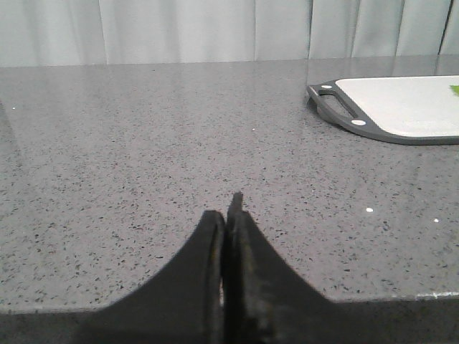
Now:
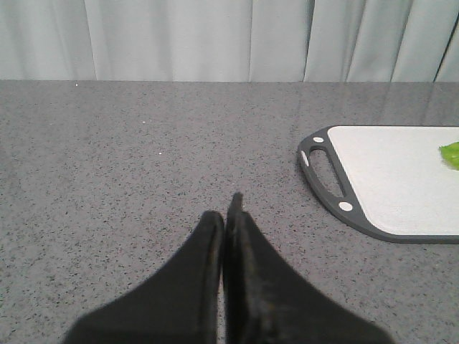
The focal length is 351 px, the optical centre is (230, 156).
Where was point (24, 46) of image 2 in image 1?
[40, 32]
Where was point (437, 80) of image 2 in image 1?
[442, 53]
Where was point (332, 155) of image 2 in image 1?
[341, 95]
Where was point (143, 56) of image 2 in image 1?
[151, 39]
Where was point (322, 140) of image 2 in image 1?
[330, 86]
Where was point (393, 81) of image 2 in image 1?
[397, 55]
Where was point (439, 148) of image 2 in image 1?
[451, 87]
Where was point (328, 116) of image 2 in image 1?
[335, 76]
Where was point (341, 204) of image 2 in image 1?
[353, 121]
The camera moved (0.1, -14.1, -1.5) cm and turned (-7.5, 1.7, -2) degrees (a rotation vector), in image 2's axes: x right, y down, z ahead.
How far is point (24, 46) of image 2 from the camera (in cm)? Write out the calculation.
Match in image 1: (40, 32)
Lens distortion: small
With the camera's turn undone = (40, 32) rotated by (7.5, -1.7, 2) degrees = (20, -33)
Parallax in y = -33 - 46 = -79 px
Pixels from centre = -33 - 156 = -189 px
Depth = (focal length * move down - pixels from centre * move ahead) / parallax = (351 * (-14.1) - (-189) * (-1.5)) / (-79) = (-4949.1 - 283.5) / (-79) = -5232.6 / (-79) = 66.2 cm
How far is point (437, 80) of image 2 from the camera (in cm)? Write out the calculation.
Match in image 1: (442, 53)
Lens distortion: small
With the camera's turn undone = (442, 53) rotated by (7.5, -1.7, 2) degrees = (442, 11)
Parallax in y = 11 - 80 = -69 px
Pixels from centre = 11 - 156 = -145 px
Depth = (focal length * move down - pixels from centre * move ahead) / parallax = (351 * (-14.1) - (-145) * (-1.5)) / (-69) = (-4949.1 - 217.5) / (-69) = -5166.6 / (-69) = 74.9 cm
